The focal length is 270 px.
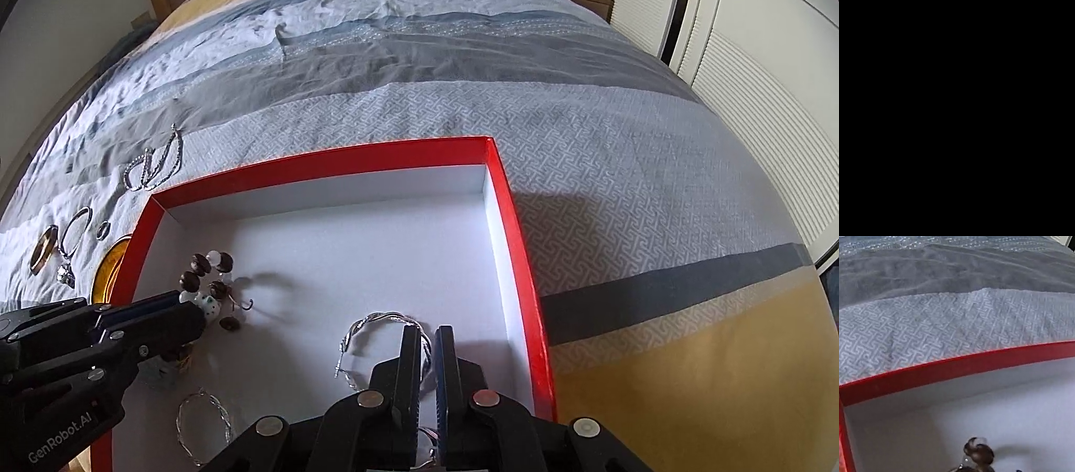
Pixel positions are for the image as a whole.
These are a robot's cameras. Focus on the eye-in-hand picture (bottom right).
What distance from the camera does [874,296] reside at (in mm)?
238

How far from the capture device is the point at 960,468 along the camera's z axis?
130 millimetres

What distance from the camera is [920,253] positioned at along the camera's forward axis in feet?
1.10

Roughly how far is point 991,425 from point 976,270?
0.681ft

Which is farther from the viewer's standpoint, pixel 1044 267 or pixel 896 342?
pixel 1044 267

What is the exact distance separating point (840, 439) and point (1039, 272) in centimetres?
34.5

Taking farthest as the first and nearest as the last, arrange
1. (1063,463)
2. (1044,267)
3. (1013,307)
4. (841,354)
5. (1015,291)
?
(1044,267), (1015,291), (1013,307), (841,354), (1063,463)

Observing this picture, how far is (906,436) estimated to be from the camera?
14.2 cm

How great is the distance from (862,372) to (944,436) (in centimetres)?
7.1

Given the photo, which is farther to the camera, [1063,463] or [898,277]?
[898,277]

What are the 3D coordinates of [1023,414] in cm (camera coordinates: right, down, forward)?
(4.4, 3.9, 16.9)

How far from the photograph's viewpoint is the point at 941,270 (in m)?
0.29

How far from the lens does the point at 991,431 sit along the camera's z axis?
0.15m

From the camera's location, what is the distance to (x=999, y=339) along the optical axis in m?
0.22

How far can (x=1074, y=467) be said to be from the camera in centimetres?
14.8

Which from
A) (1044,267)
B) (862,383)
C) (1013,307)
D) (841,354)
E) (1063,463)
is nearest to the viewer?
(862,383)

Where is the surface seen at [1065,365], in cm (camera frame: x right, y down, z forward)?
(8.0, 0.6, 18.8)

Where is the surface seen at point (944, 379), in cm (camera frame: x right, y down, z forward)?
(-0.7, 1.4, 14.8)

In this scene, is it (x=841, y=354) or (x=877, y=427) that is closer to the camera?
(x=877, y=427)

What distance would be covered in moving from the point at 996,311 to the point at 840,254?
227 mm

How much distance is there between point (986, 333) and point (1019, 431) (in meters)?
0.09

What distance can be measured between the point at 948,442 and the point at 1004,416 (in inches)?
1.64

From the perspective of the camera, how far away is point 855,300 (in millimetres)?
230
